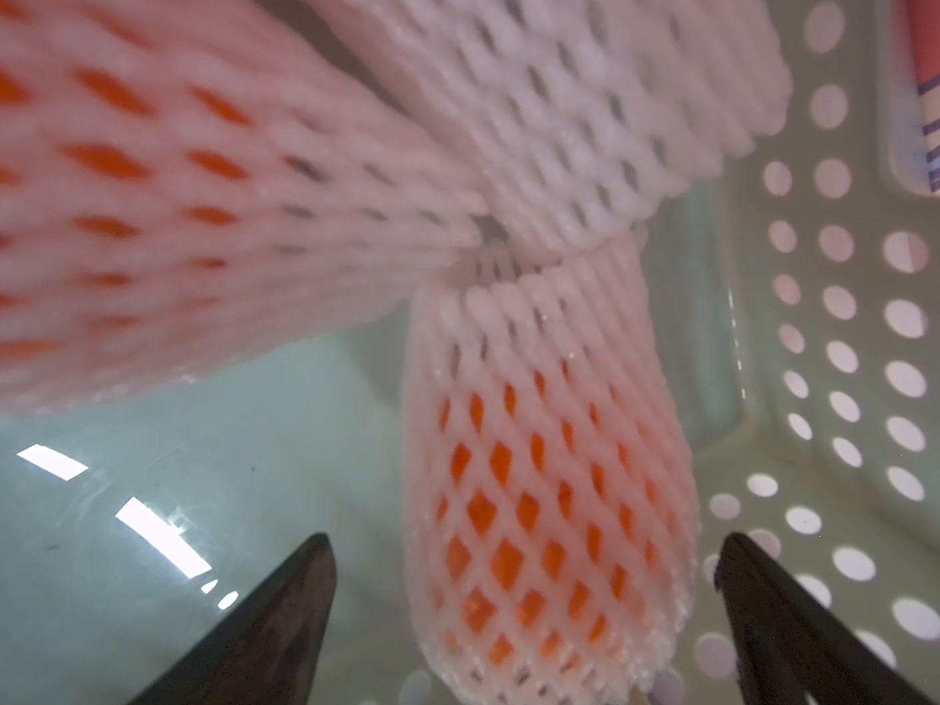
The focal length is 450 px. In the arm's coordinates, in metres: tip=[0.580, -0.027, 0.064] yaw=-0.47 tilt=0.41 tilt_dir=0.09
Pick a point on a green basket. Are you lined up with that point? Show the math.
Green basket: pixel (853, 344)
Where the gripper would land: (525, 561)
Offset right in the picture ≈ 0.090 m
Offset up in the picture ≈ 0.035 m
Picture right, in the arm's axes = (cos(yaw), sin(yaw)) = (cos(-0.47), sin(-0.47)) = (0.892, -0.453)
Picture up, in the arm's axes = (-sin(yaw), cos(yaw)) = (0.453, 0.892)
Move = offset right · picture right + offset up · picture up = 0.090 · (0.892, -0.453) + 0.035 · (0.453, 0.892) = (0.096, -0.010) m
Goal = tip + move = (0.580, -0.027) + (0.096, -0.010) = (0.676, -0.037) m
Length of the move = √(0.096² + (-0.010)²) = 0.097 m
Lined up (within 0.02 m)? 0.097 ≥ 0.02, so no
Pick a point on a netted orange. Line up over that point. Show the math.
Netted orange: pixel (549, 504)
Where the gripper would land: (525, 561)
Offset right in the picture ≈ -0.001 m
Offset up in the picture ≈ 0.024 m
Picture right, in the arm's axes = (cos(yaw), sin(yaw)) = (cos(-0.47), sin(-0.47)) = (0.892, -0.453)
Picture up, in the arm's axes = (-sin(yaw), cos(yaw)) = (0.453, 0.892)
Move = offset right · picture right + offset up · picture up = -0.001 · (0.892, -0.453) + 0.024 · (0.453, 0.892) = (0.010, 0.022) m
Goal = tip + move = (0.580, -0.027) + (0.010, 0.022) = (0.590, -0.005) m
Length of the move = √(0.010² + 0.022²) = 0.024 m
Lined up before moving (within 0.02 m)? 0.024 ≥ 0.02, so no
